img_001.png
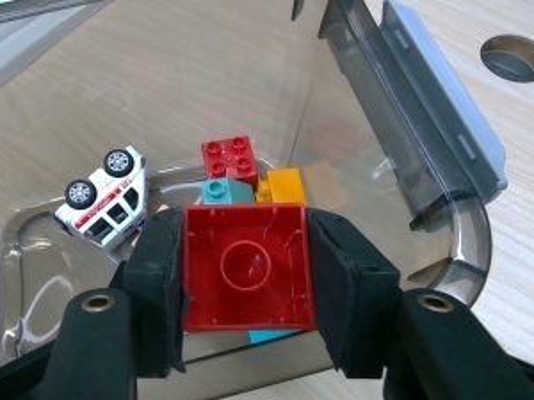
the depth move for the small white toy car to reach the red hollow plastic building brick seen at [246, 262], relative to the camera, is closer
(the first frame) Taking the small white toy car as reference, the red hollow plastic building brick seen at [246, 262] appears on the right side in the photo.
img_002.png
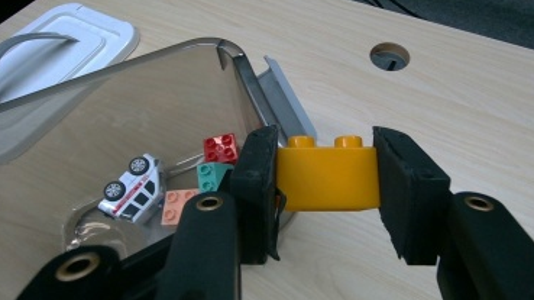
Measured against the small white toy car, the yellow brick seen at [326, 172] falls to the right in the image.
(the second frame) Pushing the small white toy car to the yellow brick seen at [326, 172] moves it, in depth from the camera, closer
